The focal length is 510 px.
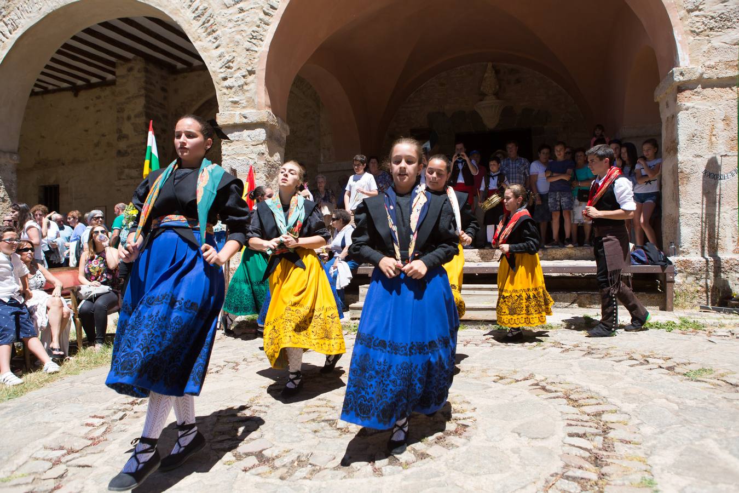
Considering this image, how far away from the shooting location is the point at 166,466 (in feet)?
8.12

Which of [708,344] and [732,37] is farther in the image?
[732,37]

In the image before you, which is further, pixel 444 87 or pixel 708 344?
pixel 444 87

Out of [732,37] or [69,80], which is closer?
[732,37]

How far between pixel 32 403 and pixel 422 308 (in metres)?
3.02

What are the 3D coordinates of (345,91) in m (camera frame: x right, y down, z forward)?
(-0.55, -3.49, 11.47)

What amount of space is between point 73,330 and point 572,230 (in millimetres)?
7738

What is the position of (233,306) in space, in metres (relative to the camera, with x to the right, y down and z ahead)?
(-1.55, 0.68, 5.80)

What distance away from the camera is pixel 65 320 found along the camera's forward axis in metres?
5.19

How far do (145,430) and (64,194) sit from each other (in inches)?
587

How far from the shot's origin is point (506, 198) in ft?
16.8

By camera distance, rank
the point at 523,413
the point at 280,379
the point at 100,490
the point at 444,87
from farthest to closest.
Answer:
the point at 444,87
the point at 280,379
the point at 523,413
the point at 100,490

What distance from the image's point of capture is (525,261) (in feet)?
16.7

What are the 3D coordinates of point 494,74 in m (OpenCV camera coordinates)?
(3.16, -4.37, 12.96)

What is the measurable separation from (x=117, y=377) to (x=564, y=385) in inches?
111

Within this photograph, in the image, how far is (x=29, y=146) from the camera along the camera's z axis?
15.4m

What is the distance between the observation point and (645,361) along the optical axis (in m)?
4.11

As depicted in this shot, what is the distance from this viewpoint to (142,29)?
11.5 meters

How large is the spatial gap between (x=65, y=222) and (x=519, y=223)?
1179 centimetres

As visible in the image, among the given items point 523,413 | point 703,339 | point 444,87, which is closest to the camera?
point 523,413

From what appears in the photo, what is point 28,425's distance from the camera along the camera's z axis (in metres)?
3.23

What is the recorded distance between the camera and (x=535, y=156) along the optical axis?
1259 centimetres

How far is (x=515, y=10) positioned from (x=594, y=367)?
9045 mm
